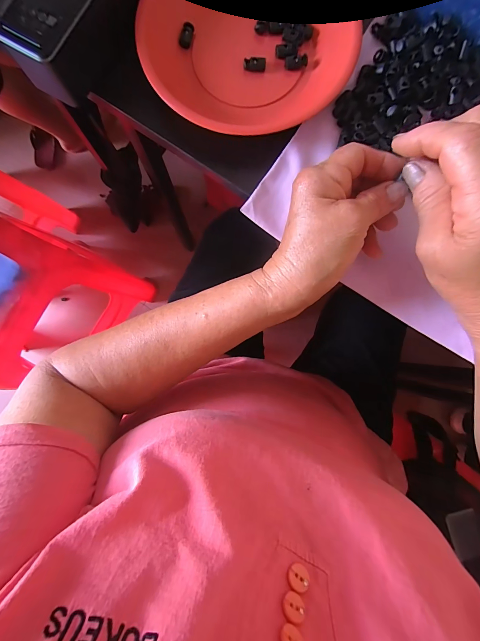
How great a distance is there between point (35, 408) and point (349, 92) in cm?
37.9

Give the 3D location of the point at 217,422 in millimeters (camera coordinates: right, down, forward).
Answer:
(-17, 76, 213)

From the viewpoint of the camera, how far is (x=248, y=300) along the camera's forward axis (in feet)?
0.699

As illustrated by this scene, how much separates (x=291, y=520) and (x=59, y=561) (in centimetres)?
12.4

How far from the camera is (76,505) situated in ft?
0.552

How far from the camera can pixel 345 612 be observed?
15.0 cm

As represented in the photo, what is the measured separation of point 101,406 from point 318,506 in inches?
7.38

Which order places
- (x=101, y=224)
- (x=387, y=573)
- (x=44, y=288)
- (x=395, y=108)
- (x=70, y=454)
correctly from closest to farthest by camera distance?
(x=387, y=573) → (x=70, y=454) → (x=395, y=108) → (x=44, y=288) → (x=101, y=224)

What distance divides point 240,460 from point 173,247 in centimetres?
94.0

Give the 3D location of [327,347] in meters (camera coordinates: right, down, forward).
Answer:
(0.145, 0.044, 0.474)

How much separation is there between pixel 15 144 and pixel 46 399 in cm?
145.3

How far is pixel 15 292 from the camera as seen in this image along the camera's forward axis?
0.527 m

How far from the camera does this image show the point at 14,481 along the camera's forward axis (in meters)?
0.160

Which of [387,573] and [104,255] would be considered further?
[104,255]

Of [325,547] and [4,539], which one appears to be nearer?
[4,539]

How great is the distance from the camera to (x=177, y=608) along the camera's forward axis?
123 mm

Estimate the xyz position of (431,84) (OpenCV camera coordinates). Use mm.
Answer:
(172, -212, 256)

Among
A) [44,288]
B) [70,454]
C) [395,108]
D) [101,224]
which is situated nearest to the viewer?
[70,454]

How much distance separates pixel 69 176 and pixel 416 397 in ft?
4.430

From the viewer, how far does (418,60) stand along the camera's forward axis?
0.255 metres

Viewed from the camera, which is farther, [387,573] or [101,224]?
[101,224]

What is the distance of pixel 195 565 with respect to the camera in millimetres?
138

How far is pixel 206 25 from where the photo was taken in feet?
0.904
